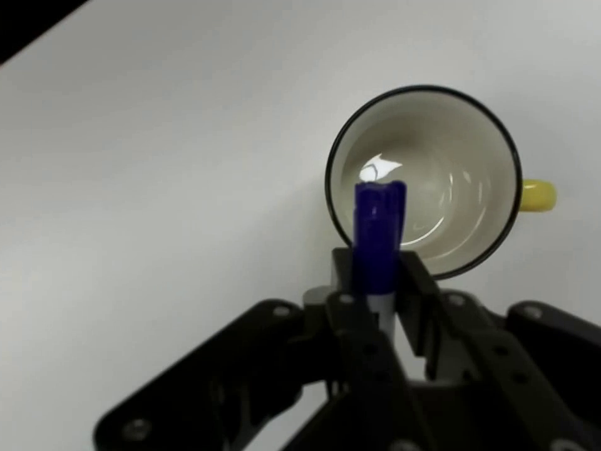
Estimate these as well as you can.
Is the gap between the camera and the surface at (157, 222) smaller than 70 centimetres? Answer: Yes
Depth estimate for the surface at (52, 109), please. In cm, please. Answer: Approx. 32.7 centimetres
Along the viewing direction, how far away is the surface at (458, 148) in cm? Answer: Approx. 26.9 centimetres
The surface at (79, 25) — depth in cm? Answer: Approx. 32.6 centimetres
